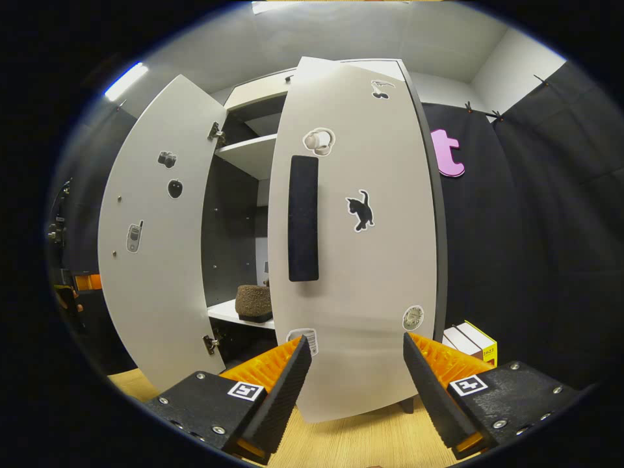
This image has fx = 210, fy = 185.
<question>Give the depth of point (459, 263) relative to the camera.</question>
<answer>65.8 cm.</answer>
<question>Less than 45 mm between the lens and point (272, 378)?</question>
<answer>No.</answer>
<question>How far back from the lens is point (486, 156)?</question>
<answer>67.6 cm.</answer>
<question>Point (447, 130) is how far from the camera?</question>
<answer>76.4 cm.</answer>
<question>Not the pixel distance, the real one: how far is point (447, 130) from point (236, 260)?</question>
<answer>114.2 cm.</answer>
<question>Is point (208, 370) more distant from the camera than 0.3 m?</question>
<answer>Yes.</answer>
